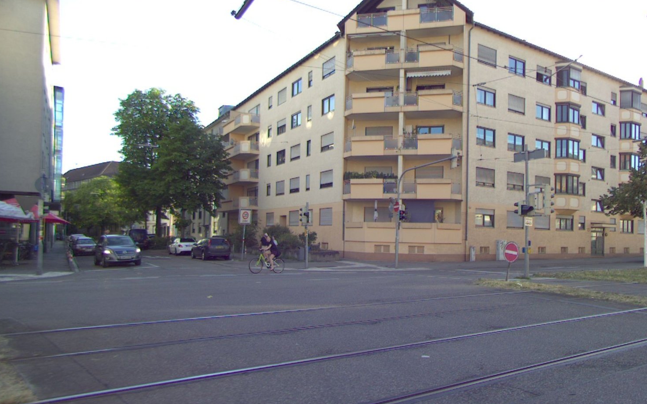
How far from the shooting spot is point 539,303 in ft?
29.0

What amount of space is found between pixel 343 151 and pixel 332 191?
12.1 feet

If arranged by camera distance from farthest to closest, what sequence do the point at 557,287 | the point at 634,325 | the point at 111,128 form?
1. the point at 111,128
2. the point at 557,287
3. the point at 634,325

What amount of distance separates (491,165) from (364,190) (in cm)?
971

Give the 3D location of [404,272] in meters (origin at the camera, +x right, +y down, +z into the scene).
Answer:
(3.48, 2.89, 18.16)

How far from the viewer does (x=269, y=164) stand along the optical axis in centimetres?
4251

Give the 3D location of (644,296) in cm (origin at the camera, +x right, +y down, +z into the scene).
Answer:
(801, 226, 1012)

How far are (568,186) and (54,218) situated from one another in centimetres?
3592

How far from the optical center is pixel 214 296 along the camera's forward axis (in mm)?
9721

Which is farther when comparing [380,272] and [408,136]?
[408,136]

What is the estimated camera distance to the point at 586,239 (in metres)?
35.7

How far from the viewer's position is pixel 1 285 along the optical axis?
1268cm

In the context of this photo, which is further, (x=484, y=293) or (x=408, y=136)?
(x=408, y=136)

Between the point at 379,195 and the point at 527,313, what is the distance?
69.7 feet

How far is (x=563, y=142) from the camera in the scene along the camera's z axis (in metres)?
33.5

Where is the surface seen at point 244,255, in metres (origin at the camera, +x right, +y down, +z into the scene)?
(-5.33, 3.54, 29.77)

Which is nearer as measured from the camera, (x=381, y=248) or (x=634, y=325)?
(x=634, y=325)

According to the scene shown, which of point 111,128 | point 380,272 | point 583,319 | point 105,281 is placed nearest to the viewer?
point 583,319

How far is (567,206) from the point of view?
33.5 meters

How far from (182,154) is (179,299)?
110 ft

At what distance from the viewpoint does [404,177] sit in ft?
98.7

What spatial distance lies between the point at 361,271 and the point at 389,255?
395 inches

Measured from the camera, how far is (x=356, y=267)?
72.4 ft
